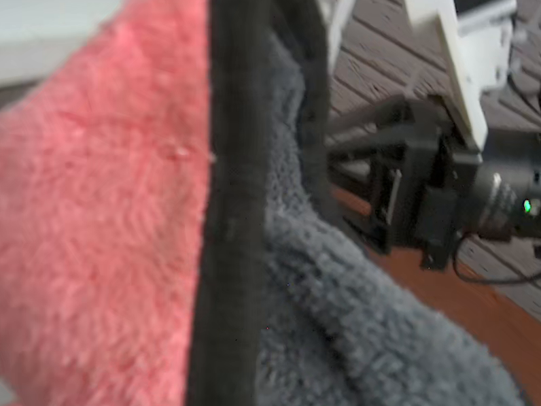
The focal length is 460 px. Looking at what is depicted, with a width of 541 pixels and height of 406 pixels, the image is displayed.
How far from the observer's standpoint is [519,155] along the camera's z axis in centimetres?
24.3

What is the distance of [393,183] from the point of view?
0.25 meters

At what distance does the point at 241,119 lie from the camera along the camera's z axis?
0.05 meters

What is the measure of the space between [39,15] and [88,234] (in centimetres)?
12.6

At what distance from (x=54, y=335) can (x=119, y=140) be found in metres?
0.02

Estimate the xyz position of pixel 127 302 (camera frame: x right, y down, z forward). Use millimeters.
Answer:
(-16, 11, 50)

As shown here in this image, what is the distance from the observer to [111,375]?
0.05 meters

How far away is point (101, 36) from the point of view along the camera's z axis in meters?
0.06

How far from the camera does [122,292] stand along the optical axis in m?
0.05

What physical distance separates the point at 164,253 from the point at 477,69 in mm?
222

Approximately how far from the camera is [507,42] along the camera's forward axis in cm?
23.5

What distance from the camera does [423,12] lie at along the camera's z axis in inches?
8.70

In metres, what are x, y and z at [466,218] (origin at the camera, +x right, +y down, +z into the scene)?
(0.103, 0.009, 0.248)

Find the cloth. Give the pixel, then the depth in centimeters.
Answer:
(103, 245), 5.1 centimeters

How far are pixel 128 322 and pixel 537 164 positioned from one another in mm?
247
